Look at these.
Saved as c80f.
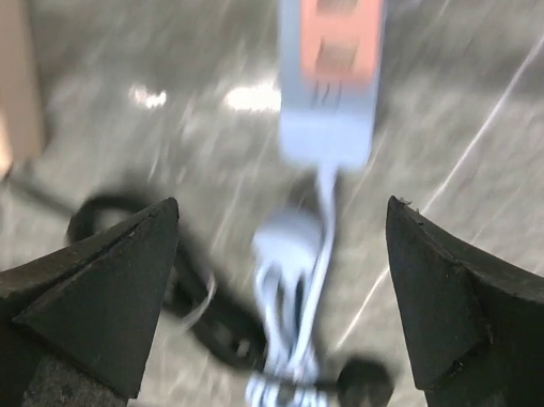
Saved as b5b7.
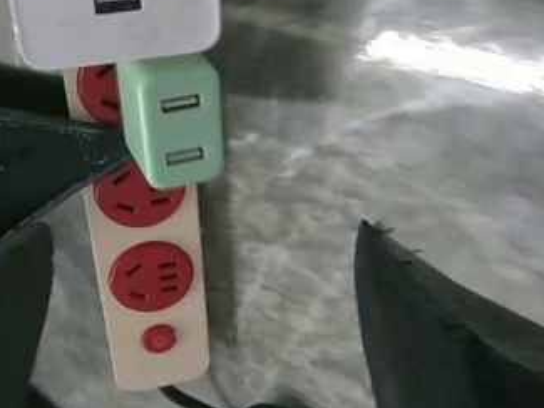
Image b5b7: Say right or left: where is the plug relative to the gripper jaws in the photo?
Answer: Left
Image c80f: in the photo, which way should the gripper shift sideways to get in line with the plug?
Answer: Right
